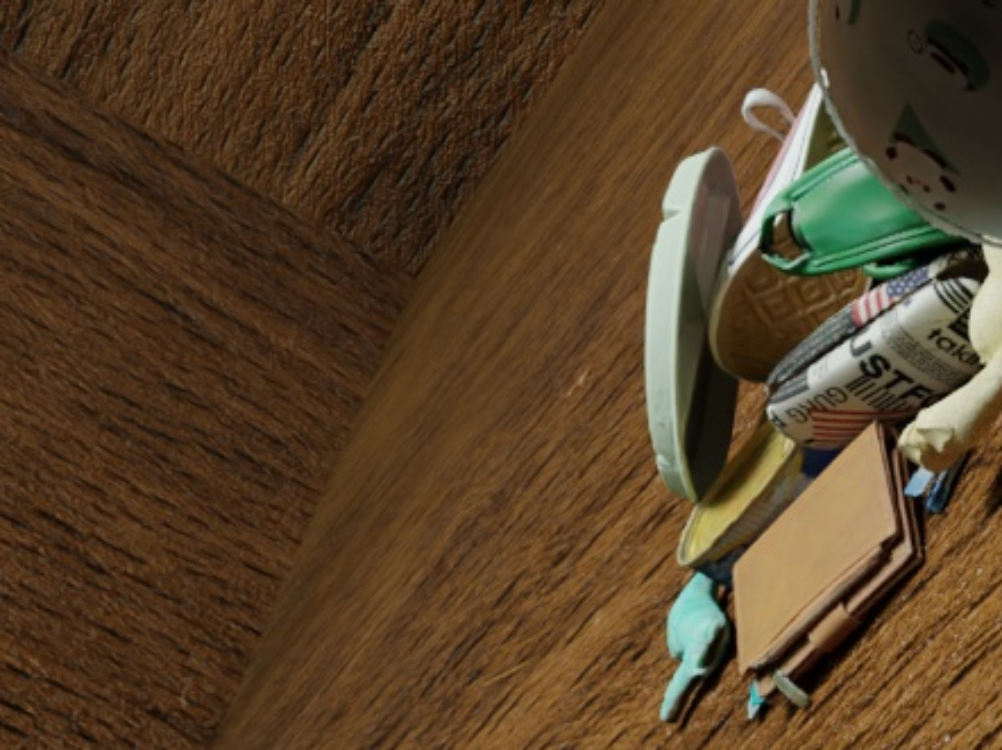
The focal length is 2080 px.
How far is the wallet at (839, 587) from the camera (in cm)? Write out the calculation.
Edges: (882, 425), (752, 716)
Real span ≈ 17.1 cm
Span in the image = √((882 − 752)² + (716 − 425)²) = 319 px
Distance from the camera = focal length × real span / span in the image = 2080 × 17.1 / 319 = 111.5 cm
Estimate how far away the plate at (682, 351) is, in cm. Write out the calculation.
Edges: (693, 155), (689, 500)
Real span ≈ 22.1 cm
Span in the image = √((693 − 689)² + (500 − 155)²) = 345 px
Distance from the camera = focal length × real span / span in the image = 2080 × 22.1 / 345 = 133.2 cm
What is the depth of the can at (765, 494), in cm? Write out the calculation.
Edges: (793, 440), (684, 567)
Real span ≈ 10.0 cm
Span in the image = √((793 − 684)² + (567 − 440)²) = 167 px
Distance from the camera = focal length × real span / span in the image = 2080 × 10.0 / 167 = 124.6 cm
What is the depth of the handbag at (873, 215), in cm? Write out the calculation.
Edges: (756, 249), (970, 242)
Real span ≈ 11.9 cm
Span in the image = √((970 − 756)² + (249 − 242)²) = 214 px
Distance from the camera = focal length × real span / span in the image = 2080 × 11.9 / 214 = 115.7 cm
